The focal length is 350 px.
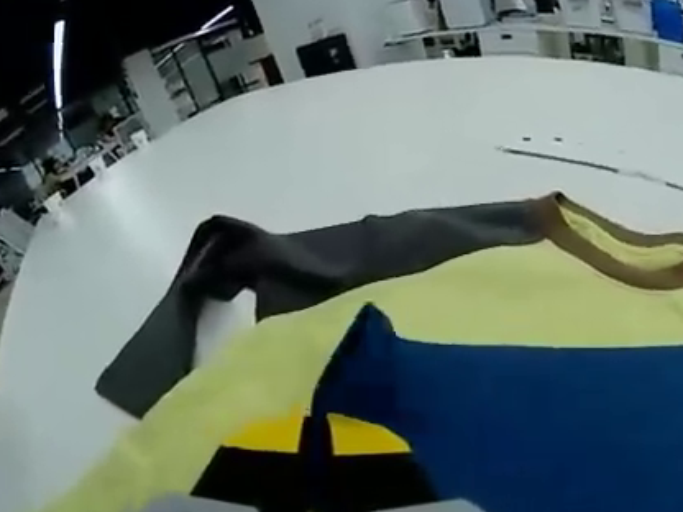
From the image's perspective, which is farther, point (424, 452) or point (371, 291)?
point (371, 291)

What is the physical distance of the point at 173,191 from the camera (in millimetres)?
510

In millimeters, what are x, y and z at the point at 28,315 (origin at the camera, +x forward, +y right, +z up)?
(338, -443, -89)

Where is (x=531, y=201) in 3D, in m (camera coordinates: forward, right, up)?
(0.215, 0.134, 0.038)

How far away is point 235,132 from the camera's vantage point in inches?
28.30

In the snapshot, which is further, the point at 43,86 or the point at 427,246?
the point at 43,86

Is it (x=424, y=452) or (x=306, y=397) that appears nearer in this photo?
(x=424, y=452)

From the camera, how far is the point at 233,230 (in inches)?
10.07

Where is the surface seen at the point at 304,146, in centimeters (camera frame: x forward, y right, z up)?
(46.4, -5.0, 15.2)

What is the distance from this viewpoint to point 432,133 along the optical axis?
0.37m

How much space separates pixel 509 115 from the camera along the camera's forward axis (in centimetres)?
36.0

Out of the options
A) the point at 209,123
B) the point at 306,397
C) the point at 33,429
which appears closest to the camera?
the point at 306,397

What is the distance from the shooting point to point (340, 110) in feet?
1.88

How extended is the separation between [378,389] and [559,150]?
27.9cm

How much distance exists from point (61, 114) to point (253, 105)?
5389mm

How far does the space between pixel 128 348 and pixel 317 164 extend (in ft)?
0.92

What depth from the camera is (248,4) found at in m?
2.67

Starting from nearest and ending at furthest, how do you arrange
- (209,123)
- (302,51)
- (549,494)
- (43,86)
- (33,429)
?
(549,494)
(33,429)
(209,123)
(302,51)
(43,86)

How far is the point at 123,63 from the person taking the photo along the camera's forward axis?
13.953ft

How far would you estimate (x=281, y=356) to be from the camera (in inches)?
6.73

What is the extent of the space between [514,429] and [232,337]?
162 millimetres

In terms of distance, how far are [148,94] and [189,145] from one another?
542.0 centimetres

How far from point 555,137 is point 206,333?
1.196 feet
